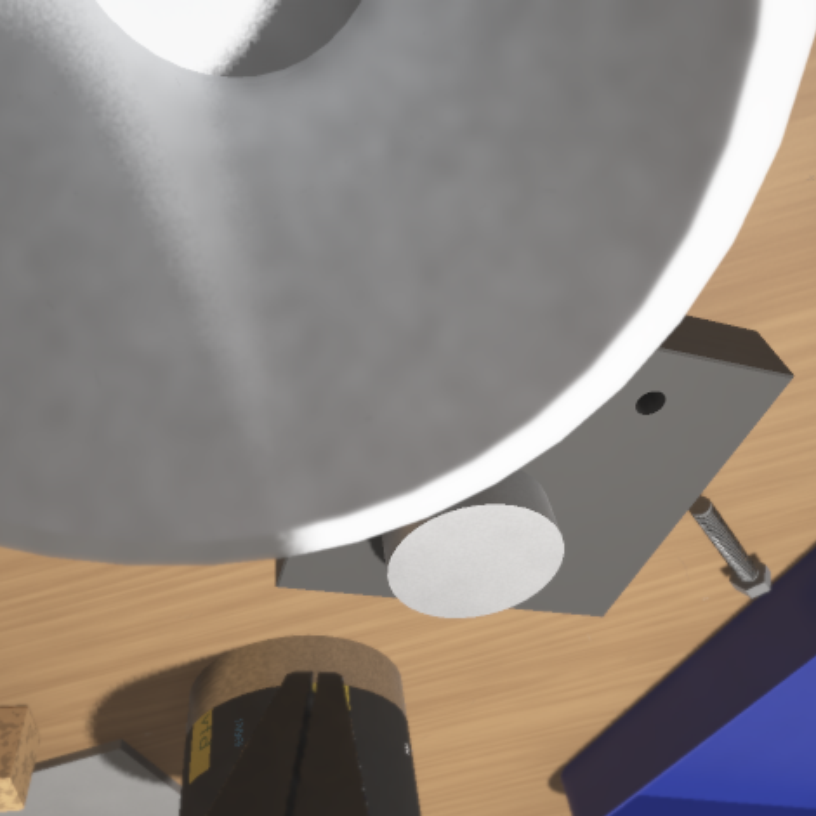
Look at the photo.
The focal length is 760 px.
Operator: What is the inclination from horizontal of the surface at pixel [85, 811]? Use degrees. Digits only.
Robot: 0
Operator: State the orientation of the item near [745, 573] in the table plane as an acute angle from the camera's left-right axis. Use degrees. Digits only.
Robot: 55
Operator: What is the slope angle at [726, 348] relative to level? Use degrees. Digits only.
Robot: 90
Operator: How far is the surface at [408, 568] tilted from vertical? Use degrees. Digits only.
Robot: 90
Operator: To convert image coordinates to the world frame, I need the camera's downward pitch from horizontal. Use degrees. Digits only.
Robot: 49
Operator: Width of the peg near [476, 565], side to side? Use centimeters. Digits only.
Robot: 3.8
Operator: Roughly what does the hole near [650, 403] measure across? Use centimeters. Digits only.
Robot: 0.6
